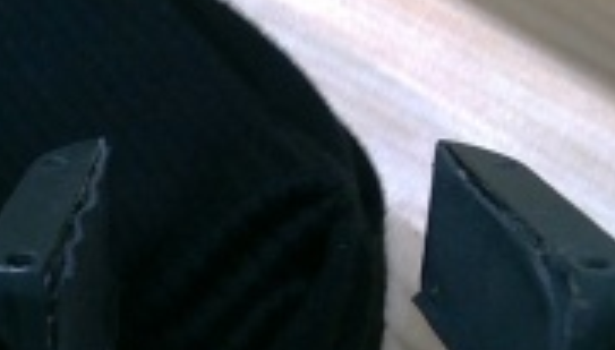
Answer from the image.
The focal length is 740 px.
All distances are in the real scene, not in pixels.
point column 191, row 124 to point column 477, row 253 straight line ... 4 centimeters
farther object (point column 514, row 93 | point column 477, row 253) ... Point column 514, row 93
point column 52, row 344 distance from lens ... 7 centimeters
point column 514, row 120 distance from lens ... 14 centimeters
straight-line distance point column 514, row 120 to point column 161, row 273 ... 7 centimeters
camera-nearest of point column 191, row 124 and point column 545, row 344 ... Point column 545, row 344
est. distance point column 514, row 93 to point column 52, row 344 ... 10 centimeters
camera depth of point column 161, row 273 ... 10 centimeters
